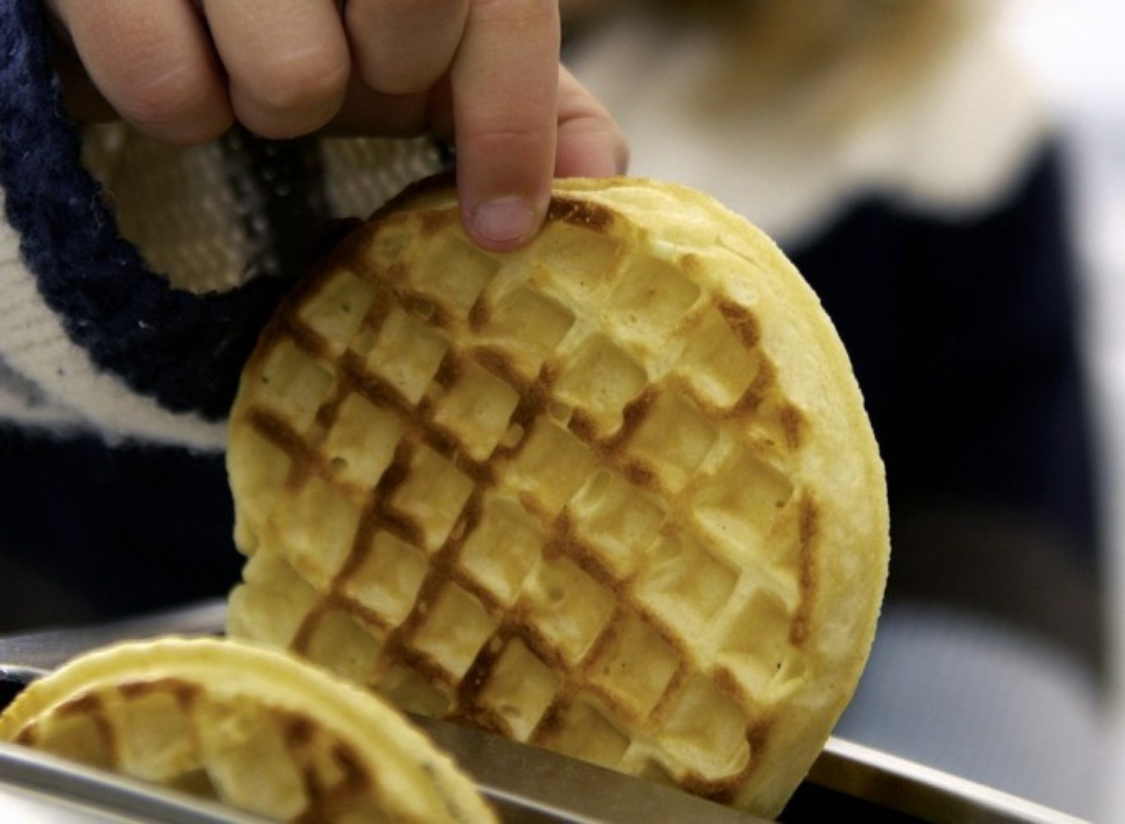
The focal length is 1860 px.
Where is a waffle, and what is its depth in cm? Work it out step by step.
Pixel: (569, 485)
Edges: (257, 351), (875, 618)
Apparent size = √((875 − 257)² + (618 − 351)²) = 673 px
Physical size ≈ 9.8 cm
Distance from the camera = focal length × physical size ÷ apparent size = 1860 × 9.8 ÷ 673 = 27.1 cm
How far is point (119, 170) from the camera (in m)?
0.293
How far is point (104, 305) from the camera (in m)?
0.278
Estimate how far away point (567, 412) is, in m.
0.273
